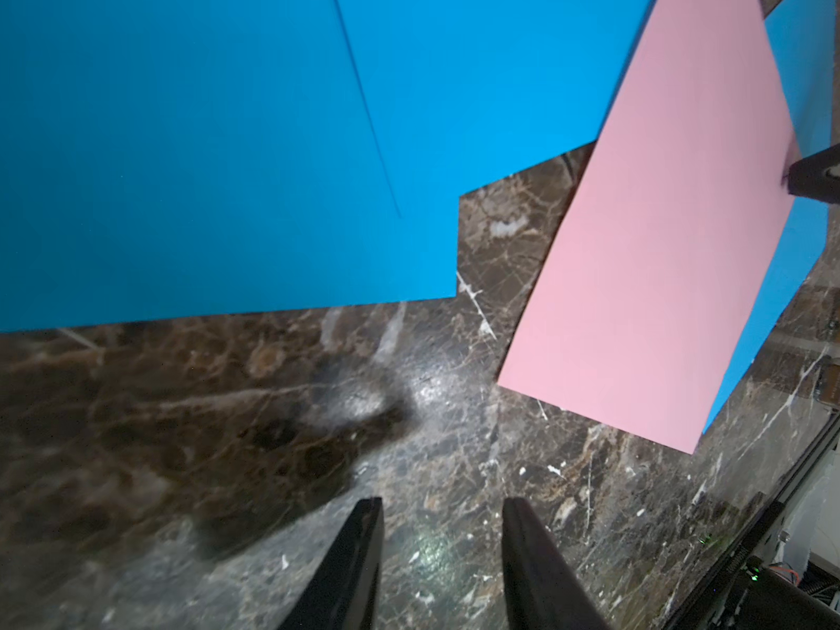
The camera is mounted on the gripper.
Q1. Determine how far the end effector tips are from the blue paper at (164, 176). (in centimeters) No need to be exact. Tell me briefly.
A1. 10 centimeters, roughly.

Q2. Along the approach direction, how far is the pink paper at (643, 296) past the fingertips in centimeters? No need to be exact. Tell me briefly.
A2. Still 8 centimeters.

Q3. For a straight-on approach to the pink paper at (643, 296), what lateral and vertical repositioning does the gripper need first in centimeters? No need to be exact. Tell me briefly.
A3. I'd say 9 centimeters to the right and 2 centimeters up.

